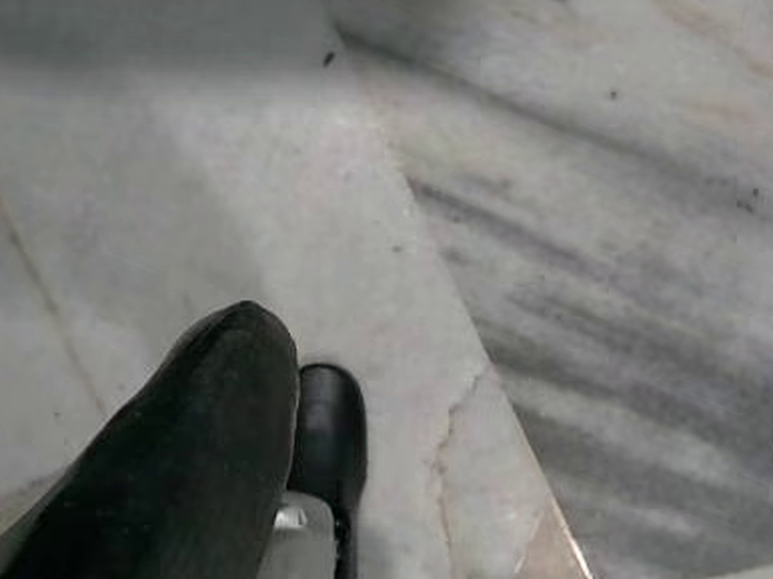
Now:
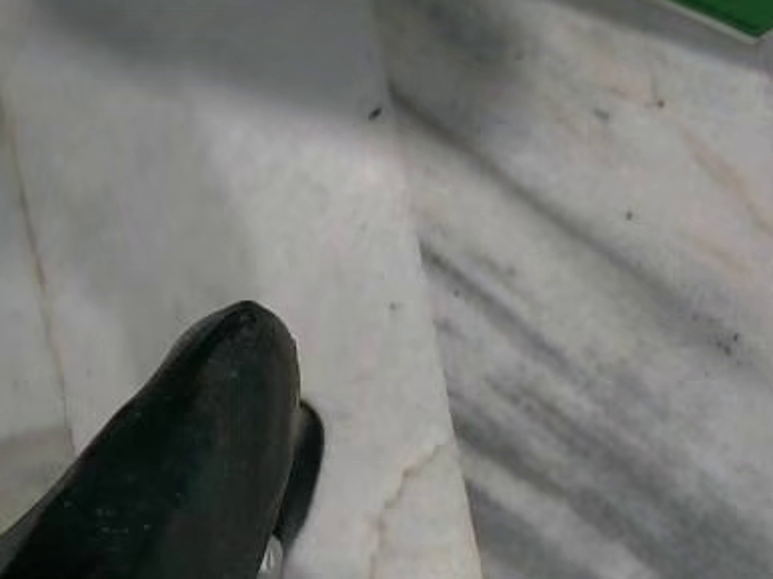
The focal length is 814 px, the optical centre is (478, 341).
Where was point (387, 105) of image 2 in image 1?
[339, 46]
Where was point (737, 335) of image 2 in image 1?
[756, 190]
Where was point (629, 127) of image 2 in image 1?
[591, 2]
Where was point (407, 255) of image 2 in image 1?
[397, 193]
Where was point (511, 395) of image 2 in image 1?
[537, 308]
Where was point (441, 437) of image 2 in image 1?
[477, 367]
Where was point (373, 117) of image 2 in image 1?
[328, 62]
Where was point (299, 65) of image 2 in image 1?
[240, 30]
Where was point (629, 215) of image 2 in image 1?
[613, 94]
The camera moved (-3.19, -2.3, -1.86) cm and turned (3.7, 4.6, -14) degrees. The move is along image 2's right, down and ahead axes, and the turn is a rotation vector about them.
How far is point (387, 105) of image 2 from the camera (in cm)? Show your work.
In image 1: (339, 46)
Lens distortion: small
Without the rotation = (339, 46) rotated by (-3.7, -4.6, 14) degrees = (344, 68)
Parallax in x = 344 - 387 = -43 px
Pixels from centre = 344 - 478 = -134 px
Depth = (focal length * move right - pixels from centre * move ahead) / parallax = (814 * (-3.19) - (-134) * (-1.86)) / (-43) = (-2596.66 - 249.24) / (-43) = -2845.9 / (-43) = 66.2 cm
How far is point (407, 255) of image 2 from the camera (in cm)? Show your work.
In image 1: (397, 193)
Lens distortion: small
Without the rotation = (397, 193) rotated by (-3.7, -4.6, 14) degrees = (364, 222)
Parallax in x = 364 - 407 = -43 px
Pixels from centre = 364 - 478 = -114 px
Depth = (focal length * move right - pixels from centre * move ahead) / parallax = (814 * (-3.19) - (-114) * (-1.86)) / (-43) = (-2596.66 - 212.04) / (-43) = -2808.7 / (-43) = 65.3 cm
